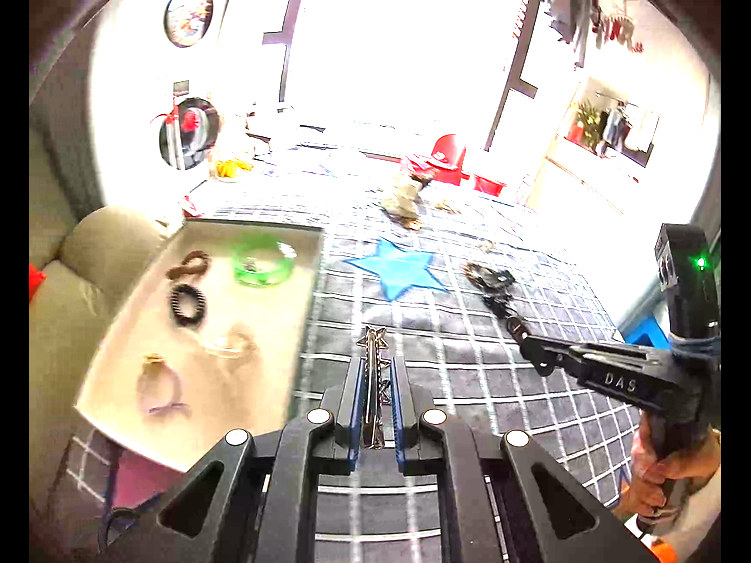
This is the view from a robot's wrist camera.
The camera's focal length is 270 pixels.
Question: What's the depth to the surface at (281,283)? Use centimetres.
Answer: 28.9 centimetres

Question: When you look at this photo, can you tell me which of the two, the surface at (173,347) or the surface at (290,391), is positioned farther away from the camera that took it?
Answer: the surface at (173,347)

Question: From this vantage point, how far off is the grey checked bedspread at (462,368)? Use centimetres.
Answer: 25.6 centimetres

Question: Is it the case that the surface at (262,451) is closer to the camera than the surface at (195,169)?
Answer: yes

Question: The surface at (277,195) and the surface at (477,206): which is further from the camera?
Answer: the surface at (477,206)

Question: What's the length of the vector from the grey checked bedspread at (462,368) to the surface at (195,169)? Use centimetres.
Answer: 206.9 centimetres

